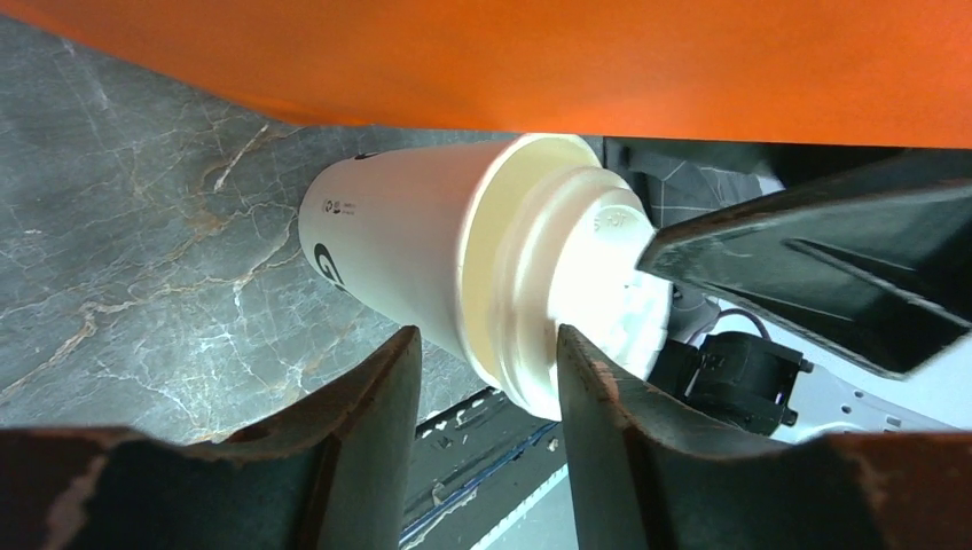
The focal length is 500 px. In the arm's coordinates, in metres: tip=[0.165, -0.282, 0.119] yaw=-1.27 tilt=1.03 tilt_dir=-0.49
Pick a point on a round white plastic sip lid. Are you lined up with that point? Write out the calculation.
Round white plastic sip lid: at (569, 281)
Spot straight below the gripper: (487, 338)
Offset right in the image ≈ 0.014 m
Offset up in the image ≈ 0.018 m
Image right, in the arm's axes = (cos(yaw), sin(yaw)) = (cos(-1.27), sin(-1.27)) = (0.296, -0.955)
Image up, in the arm's axes = (-sin(yaw), cos(yaw)) = (0.955, 0.296)
Move = offset right × image right + offset up × image up = 0.014 × (0.296, -0.955) + 0.018 × (0.955, 0.296) = (0.021, -0.008) m
New position = tip + move = (0.165, -0.282) + (0.021, -0.008) = (0.186, -0.290) m
Distance to move = √(0.021² + (-0.008)²) = 0.022 m
Lined up (within 0.02 m)? 0.022 ≥ 0.02, so no
